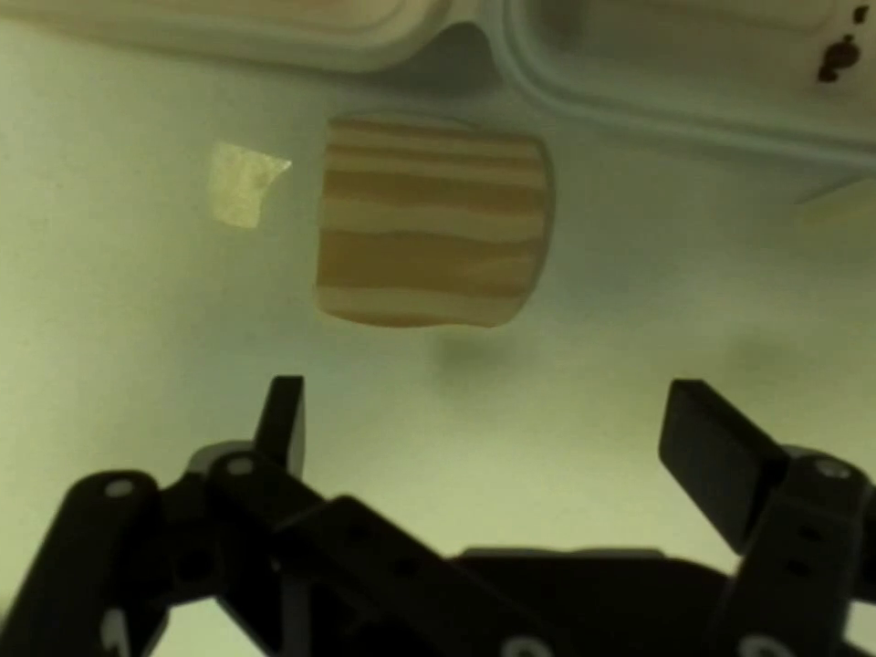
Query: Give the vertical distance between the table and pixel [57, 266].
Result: approximately 0.000 meters
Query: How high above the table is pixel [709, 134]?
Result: approximately 0.038 meters
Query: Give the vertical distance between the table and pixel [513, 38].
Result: approximately 0.040 meters
